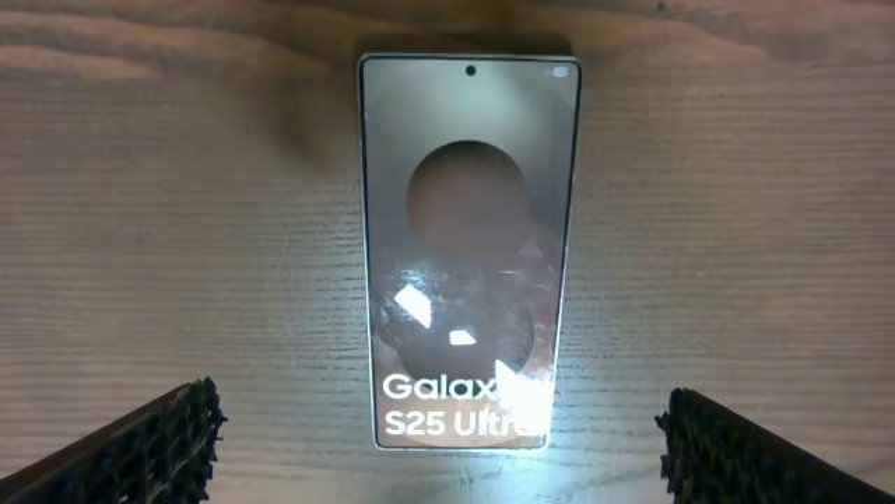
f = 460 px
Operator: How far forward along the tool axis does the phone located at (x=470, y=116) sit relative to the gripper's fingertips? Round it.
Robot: 4 in.
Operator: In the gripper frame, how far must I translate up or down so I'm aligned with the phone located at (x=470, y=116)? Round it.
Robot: Up: 2 in.
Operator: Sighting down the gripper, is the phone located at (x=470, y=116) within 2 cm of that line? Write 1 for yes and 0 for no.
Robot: 0
